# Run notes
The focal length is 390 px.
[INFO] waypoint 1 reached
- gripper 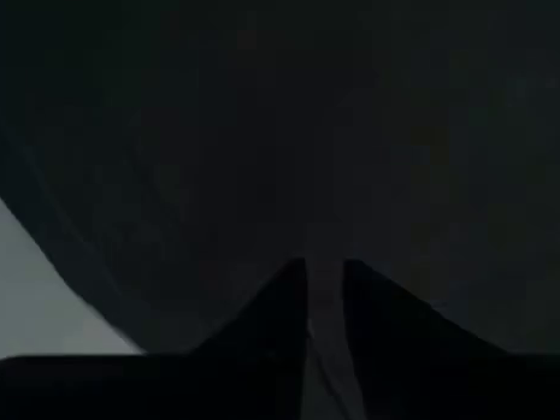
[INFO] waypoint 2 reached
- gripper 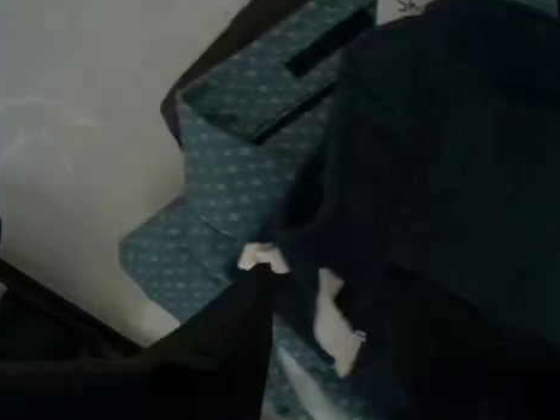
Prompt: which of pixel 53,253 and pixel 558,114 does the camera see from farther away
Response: Pixel 53,253.

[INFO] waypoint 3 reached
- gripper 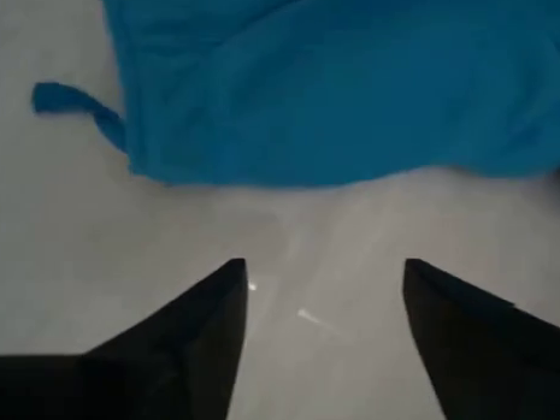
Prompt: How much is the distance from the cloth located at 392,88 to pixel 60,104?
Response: 16.3 centimetres.

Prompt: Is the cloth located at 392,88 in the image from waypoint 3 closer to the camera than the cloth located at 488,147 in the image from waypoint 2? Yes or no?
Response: No.

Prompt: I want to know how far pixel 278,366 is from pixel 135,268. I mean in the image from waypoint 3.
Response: 9.0 centimetres.

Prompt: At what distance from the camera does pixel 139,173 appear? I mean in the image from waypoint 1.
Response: 12.1 centimetres.

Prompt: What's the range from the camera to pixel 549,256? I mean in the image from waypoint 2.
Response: 19.9 centimetres.

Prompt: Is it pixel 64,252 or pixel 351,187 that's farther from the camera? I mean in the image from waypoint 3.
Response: Pixel 351,187.

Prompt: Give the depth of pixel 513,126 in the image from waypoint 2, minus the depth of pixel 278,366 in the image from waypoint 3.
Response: -2.8 centimetres.

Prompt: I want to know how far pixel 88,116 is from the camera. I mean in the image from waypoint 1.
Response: 11.4 centimetres.

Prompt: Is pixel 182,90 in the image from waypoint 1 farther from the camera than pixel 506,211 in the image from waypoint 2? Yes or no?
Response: No.

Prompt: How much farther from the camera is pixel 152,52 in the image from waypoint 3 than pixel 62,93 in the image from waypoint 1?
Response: 7.7 centimetres.

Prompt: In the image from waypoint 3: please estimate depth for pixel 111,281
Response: 18.6 centimetres.

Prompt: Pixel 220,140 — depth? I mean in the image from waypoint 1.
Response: 12.4 centimetres.

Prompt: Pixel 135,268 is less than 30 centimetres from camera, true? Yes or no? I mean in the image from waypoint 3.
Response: Yes.

